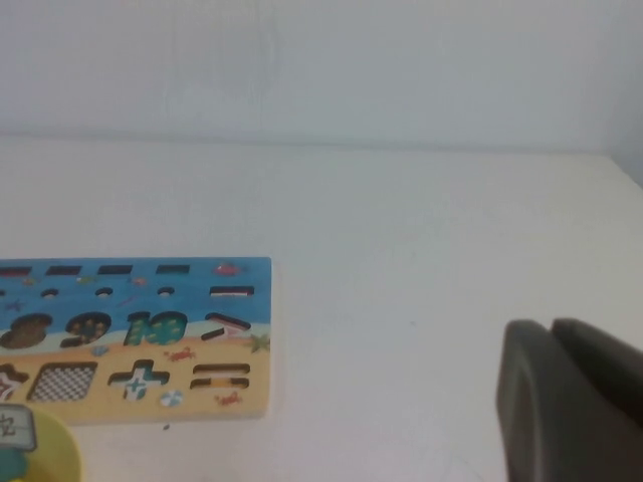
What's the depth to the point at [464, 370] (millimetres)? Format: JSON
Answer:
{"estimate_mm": 388}
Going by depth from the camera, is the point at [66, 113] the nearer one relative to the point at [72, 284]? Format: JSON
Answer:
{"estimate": false}
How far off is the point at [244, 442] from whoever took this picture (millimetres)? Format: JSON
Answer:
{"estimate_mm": 335}
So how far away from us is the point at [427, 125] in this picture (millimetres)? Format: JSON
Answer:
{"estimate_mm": 710}
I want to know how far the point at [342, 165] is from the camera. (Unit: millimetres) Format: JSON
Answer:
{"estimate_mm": 690}
